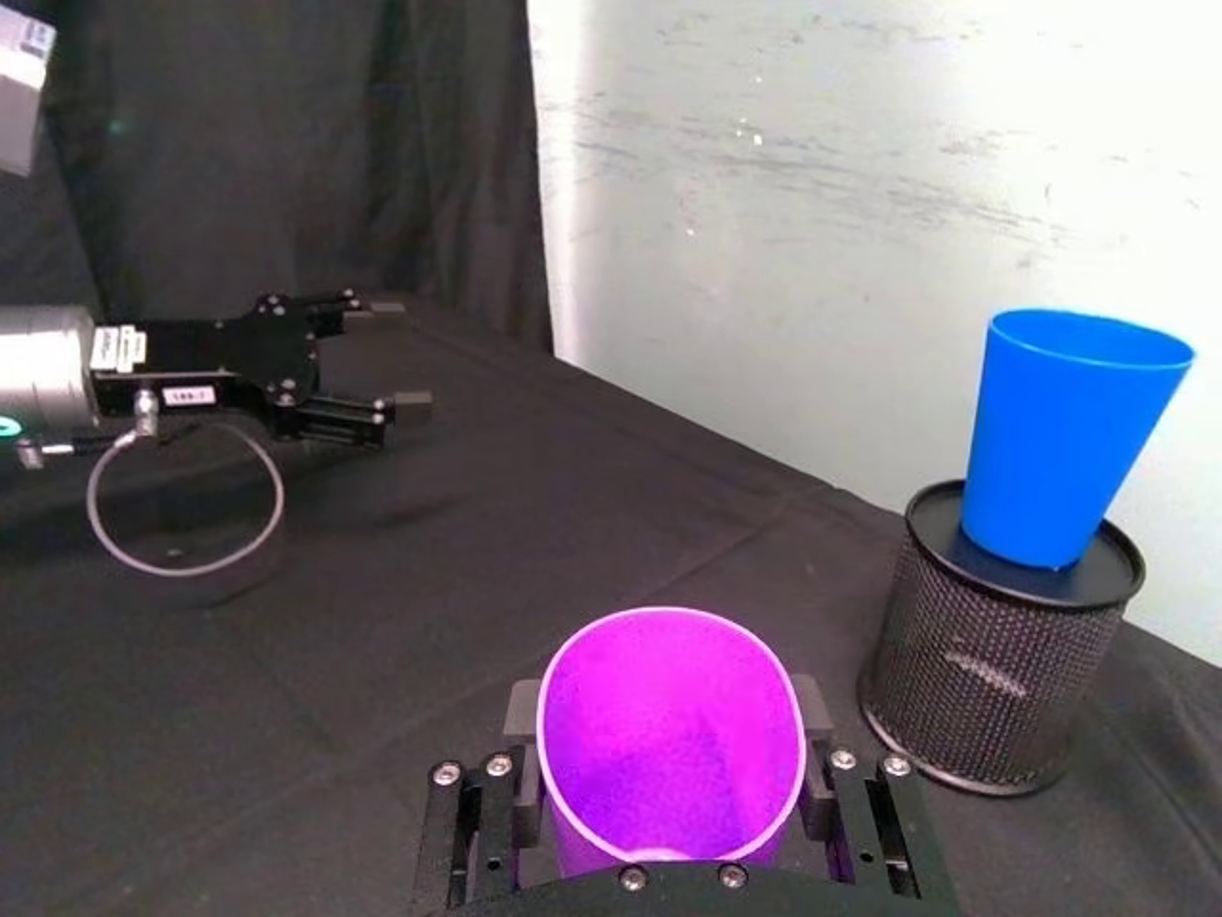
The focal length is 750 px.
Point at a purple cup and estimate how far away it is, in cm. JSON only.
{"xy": [673, 740], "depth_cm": 17.2}
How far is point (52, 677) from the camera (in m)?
0.331
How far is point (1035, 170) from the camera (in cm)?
62.2
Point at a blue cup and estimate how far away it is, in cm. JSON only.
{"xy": [1075, 386], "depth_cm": 23.3}
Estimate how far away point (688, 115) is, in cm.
86.5
